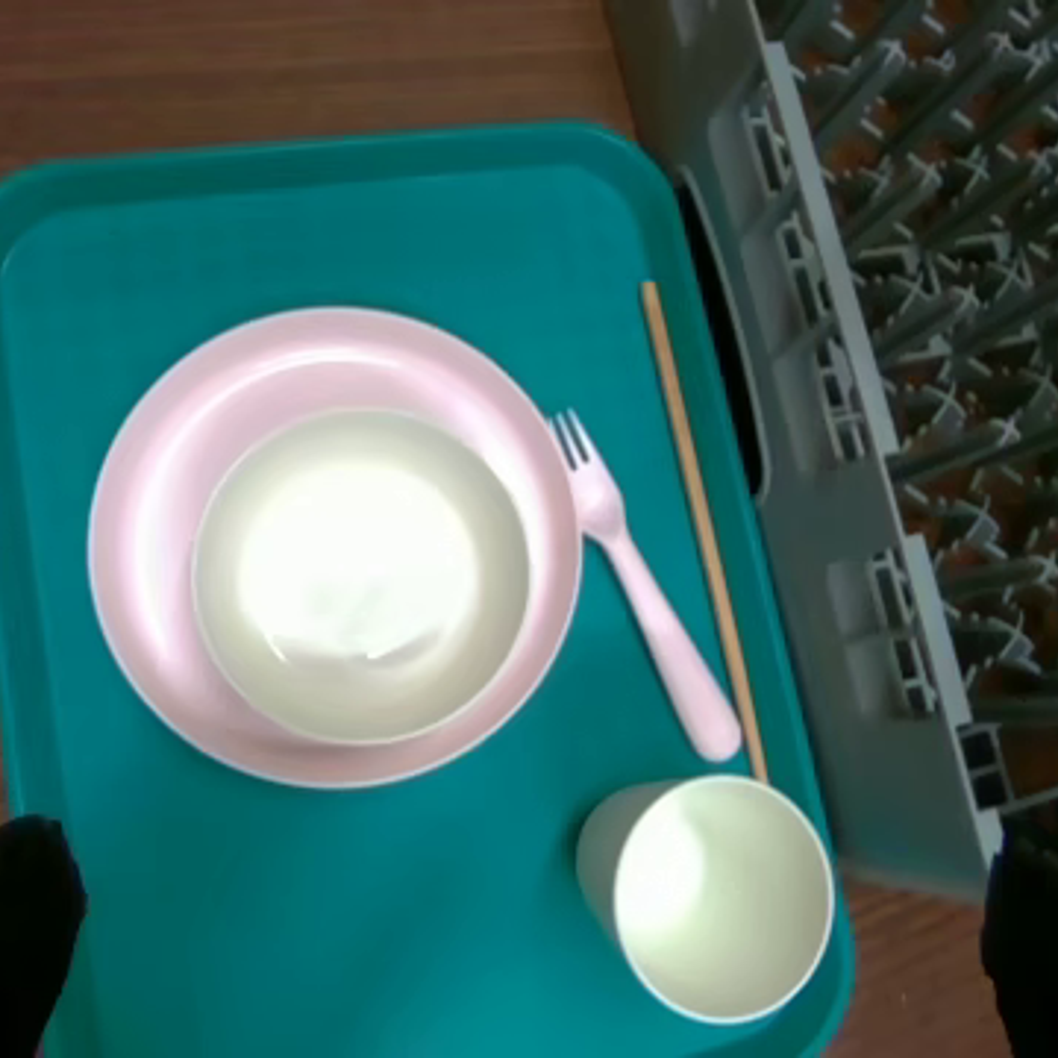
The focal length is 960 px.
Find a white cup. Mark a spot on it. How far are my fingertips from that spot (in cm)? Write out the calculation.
Where the fingertips would meet: pixel (525, 870), depth ~ 9.5 cm
White cup: pixel (703, 868), depth ~ 36.5 cm
Ahead = object depth - fingertip depth = 36.5 - 9.5 = 27.0 cm
Right of the fingertips ~ 6.6 cm
Down from the fingertips ~ 9.5 cm
Distance = sqrt(ahead**2 + right**2 + down**2) = sqrt(27.0**2 + 6.6**2 + 9.5**2) = 29.4 cm
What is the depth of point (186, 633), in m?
0.357
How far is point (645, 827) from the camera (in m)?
0.310
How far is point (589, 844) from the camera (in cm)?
36.5
